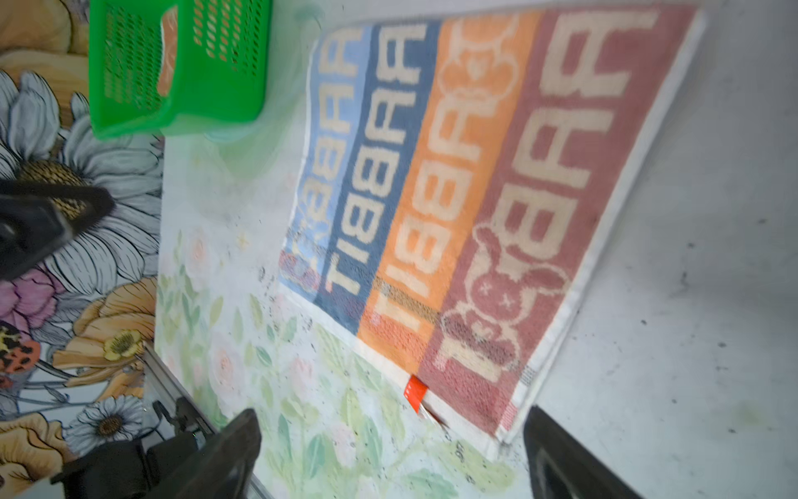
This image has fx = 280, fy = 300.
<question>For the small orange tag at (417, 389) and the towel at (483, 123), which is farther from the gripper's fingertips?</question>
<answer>towel</answer>
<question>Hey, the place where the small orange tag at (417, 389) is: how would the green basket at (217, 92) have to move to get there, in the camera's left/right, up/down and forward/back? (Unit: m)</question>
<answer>0.196 right, 0.251 down and 0.077 back</answer>
